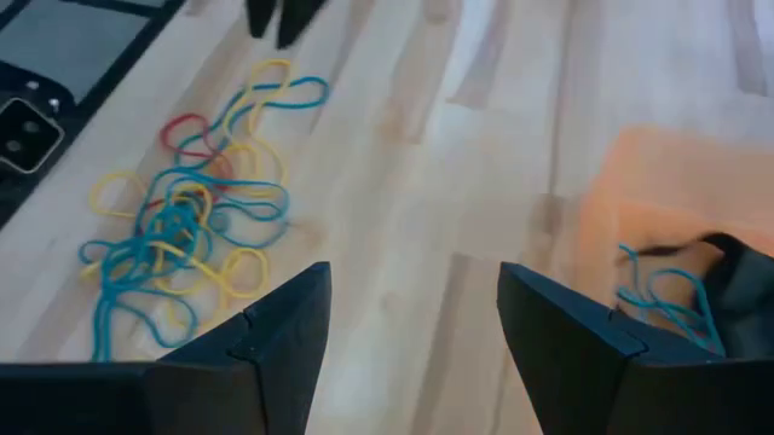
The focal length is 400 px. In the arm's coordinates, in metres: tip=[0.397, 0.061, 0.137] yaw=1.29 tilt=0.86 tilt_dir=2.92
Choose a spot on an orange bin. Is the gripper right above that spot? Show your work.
Orange bin: pixel (681, 186)
Spot straight below the gripper: (419, 362)
Offset right in the image ≈ 0.177 m
Offset up in the image ≈ 0.106 m
Image right, in the arm's axes = (cos(yaw), sin(yaw)) = (cos(1.29), sin(1.29)) = (0.277, 0.961)
Image up, in the arm's axes = (-sin(yaw), cos(yaw)) = (-0.961, 0.277)
Move = offset right * image right + offset up * image up = 0.177 * (0.277, 0.961) + 0.106 * (-0.961, 0.277) = (-0.053, 0.199) m
Goal = tip + move = (0.397, 0.061) + (-0.053, 0.199) = (0.344, 0.260) m
Length of the move = sqrt((-0.053)^2 + 0.199^2) = 0.206 m
Lined up (within 0.02 m)? 0.206 >= 0.02, so no
